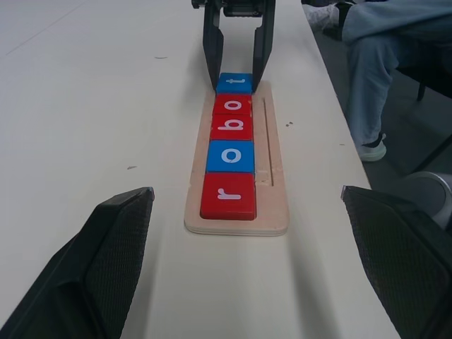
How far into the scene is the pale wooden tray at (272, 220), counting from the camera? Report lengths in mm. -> Estimated at 160 millimetres.
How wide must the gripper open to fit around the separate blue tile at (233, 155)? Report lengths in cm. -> Something like 3.1 centimetres.
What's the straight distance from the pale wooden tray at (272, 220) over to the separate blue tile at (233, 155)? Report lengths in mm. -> Approximately 53 millimetres.
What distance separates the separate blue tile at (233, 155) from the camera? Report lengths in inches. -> Approximately 7.5 inches.
